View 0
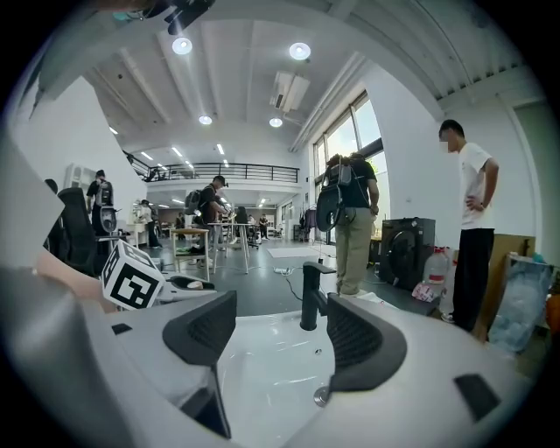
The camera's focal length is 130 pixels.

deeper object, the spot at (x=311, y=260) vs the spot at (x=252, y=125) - the spot at (x=252, y=125)
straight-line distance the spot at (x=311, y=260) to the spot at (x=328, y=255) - 67 centimetres
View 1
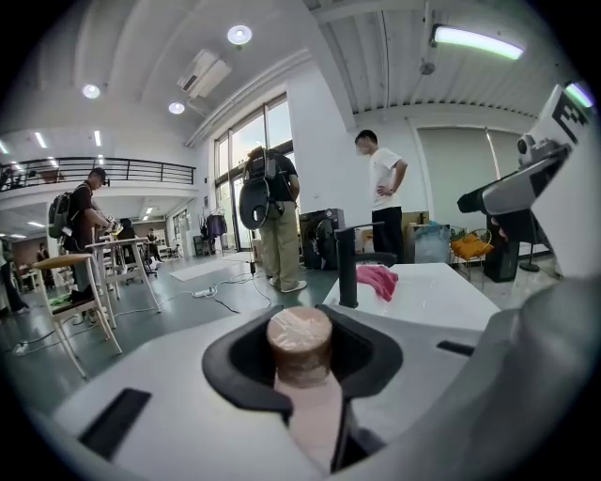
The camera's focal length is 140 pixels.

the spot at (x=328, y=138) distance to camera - 247 centimetres
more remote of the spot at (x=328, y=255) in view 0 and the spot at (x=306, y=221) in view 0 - the spot at (x=306, y=221) in view 0
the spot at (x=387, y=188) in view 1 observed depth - 119 centimetres
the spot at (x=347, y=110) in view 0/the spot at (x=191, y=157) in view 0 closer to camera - the spot at (x=347, y=110) in view 0
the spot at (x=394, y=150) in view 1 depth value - 198 centimetres
